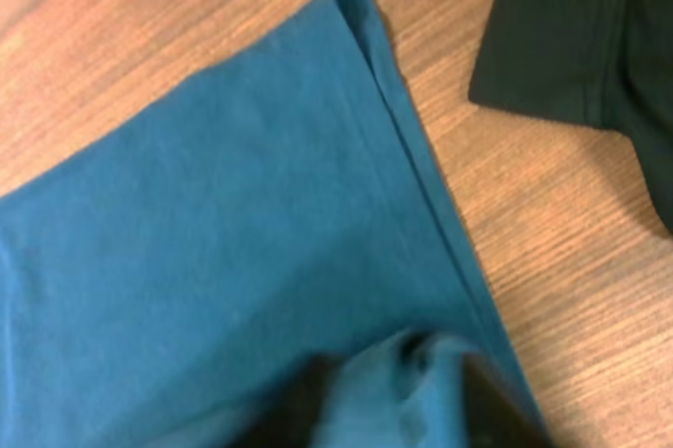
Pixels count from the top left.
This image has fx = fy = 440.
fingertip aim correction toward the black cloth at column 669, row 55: right: 11.9 cm, up: 5.4 cm
